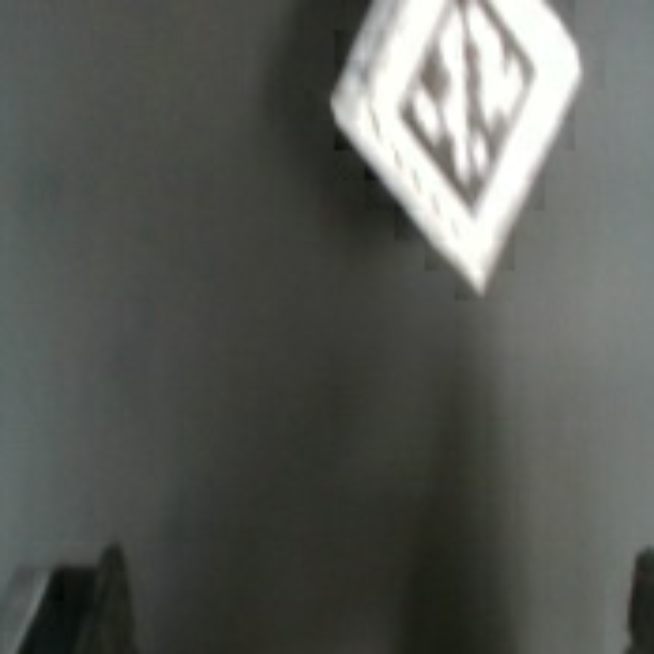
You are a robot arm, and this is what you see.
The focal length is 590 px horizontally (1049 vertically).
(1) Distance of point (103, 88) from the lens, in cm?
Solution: Its depth is about 12.8 centimetres.
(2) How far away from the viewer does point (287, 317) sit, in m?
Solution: Its depth is about 0.140 metres.
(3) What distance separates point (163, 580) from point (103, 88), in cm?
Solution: Close to 6.6 centimetres.
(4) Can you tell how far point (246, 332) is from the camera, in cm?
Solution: 14.0 centimetres or so.
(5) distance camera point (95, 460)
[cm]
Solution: 13.9 centimetres from the camera.
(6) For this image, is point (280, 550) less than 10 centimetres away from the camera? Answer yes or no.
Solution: no
